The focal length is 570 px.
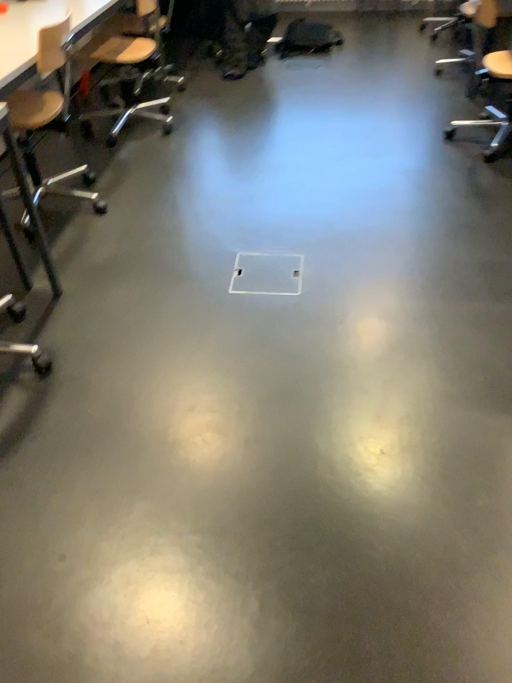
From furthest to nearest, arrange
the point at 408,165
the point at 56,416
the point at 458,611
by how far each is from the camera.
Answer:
the point at 408,165
the point at 56,416
the point at 458,611

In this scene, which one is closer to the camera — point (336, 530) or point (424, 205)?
point (336, 530)

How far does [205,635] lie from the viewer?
49.7 inches

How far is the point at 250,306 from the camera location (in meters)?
2.16

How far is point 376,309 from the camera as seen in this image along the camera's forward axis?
211cm

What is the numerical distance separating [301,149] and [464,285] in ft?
4.76

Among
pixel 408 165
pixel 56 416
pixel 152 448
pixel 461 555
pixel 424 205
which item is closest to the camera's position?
pixel 461 555

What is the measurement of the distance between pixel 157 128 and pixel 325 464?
8.86 ft

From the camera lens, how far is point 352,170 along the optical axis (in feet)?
9.86

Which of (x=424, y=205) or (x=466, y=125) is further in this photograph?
(x=466, y=125)

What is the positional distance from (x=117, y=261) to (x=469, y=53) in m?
3.11

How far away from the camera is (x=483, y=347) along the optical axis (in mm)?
1940

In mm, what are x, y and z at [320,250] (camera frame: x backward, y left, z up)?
(-2438, -280, 359)

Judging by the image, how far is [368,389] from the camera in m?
1.81

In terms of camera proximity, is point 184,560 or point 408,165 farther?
point 408,165

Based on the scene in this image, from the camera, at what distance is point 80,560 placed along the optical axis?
1.41m

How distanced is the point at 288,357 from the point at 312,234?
812 mm

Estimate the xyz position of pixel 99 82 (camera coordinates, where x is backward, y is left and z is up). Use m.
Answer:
(-3.89, 1.07, 1.73)

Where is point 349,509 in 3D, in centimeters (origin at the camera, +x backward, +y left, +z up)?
(-149, -25, -46)

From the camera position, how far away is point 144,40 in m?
3.70

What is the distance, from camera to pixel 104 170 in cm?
312

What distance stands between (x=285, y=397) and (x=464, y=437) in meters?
0.54

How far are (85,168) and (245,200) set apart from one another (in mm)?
958
